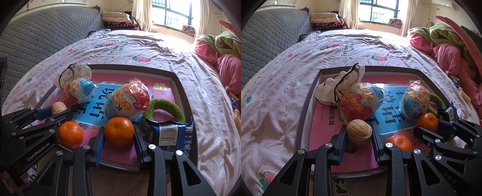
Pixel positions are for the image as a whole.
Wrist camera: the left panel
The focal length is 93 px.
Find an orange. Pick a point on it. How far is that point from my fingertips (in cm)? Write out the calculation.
Where the fingertips would meet: at (120, 131), depth ≈ 12.9 cm
Orange: at (119, 132), depth ≈ 9.8 cm
Forward = object depth - fingertip depth = 9.8 - 12.9 = -3.1 cm
Right of the fingertips ≈ -0.1 cm
Down from the fingertips ≈ -0.8 cm
Total distance = √(forward² + right² + down²) = √((-3.1)² + (-0.1)² + (-0.8)²) = 3.2 cm
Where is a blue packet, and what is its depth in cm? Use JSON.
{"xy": [173, 135], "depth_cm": 8.4}
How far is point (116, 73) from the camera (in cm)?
24.9
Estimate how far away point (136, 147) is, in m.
0.086
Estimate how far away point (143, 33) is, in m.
0.879
